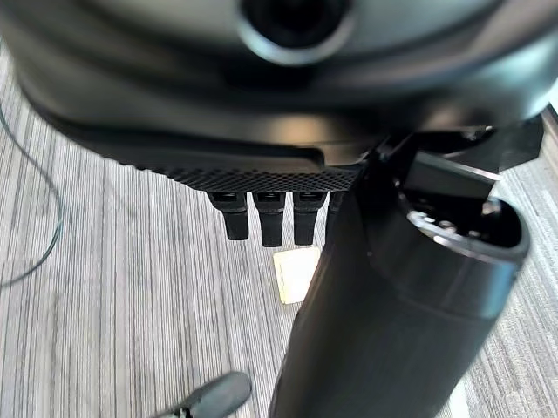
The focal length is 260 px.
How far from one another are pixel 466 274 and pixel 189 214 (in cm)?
67.7

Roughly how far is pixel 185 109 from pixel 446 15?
4.8 centimetres

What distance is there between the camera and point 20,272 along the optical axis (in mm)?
599

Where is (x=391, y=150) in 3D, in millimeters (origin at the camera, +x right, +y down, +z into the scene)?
(24, -17, 64)

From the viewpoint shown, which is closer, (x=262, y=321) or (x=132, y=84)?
(x=132, y=84)

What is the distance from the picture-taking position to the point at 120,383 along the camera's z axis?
0.545 m

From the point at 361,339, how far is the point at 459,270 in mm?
31

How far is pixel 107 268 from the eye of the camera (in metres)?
0.617

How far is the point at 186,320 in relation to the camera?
0.591m

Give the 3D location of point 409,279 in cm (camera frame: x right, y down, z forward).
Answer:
(2.7, 1.4, 6.0)

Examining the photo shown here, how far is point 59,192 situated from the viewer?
0.663 m

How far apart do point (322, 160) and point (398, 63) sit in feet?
0.086

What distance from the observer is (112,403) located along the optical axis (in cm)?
53.1

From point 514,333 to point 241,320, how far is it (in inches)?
26.46

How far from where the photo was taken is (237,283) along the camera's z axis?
62.4 centimetres

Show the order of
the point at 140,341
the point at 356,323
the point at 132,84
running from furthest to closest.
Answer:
the point at 140,341 → the point at 356,323 → the point at 132,84

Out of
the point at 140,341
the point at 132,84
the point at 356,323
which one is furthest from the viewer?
the point at 140,341

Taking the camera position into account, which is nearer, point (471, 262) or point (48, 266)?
point (471, 262)

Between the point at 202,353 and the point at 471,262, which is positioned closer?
the point at 471,262

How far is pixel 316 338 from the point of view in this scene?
0.264 ft

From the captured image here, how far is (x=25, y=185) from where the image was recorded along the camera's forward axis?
660mm

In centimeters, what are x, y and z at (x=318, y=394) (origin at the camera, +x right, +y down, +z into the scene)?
(0.8, 5.5, 8.3)
